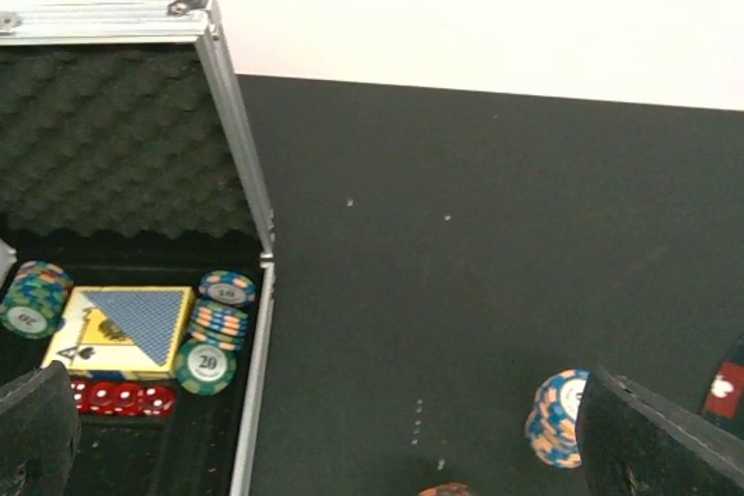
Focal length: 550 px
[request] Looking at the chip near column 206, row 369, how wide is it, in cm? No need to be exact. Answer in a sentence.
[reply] The chip near column 206, row 369 is approximately 4 cm in width.
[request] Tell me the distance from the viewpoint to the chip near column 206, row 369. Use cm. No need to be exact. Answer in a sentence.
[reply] The image puts the chip near column 206, row 369 at a depth of 36 cm.
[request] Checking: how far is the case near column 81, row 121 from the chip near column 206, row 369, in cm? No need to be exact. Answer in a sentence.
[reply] The estimated distance from the chip near column 206, row 369 to the case near column 81, row 121 is 17 cm.
